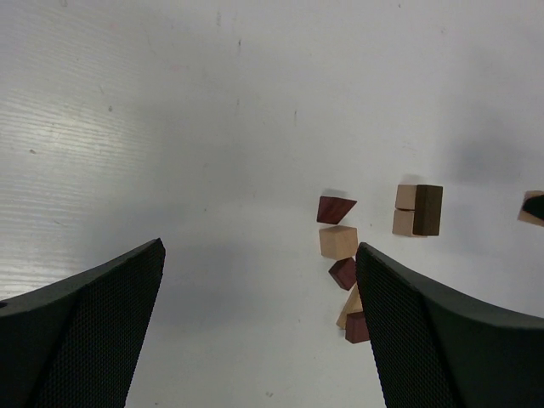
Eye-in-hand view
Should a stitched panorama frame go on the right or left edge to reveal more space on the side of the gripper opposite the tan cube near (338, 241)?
Left
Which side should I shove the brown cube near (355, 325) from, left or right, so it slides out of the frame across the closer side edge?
Left
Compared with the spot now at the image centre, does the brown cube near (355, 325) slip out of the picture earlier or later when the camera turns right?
Later
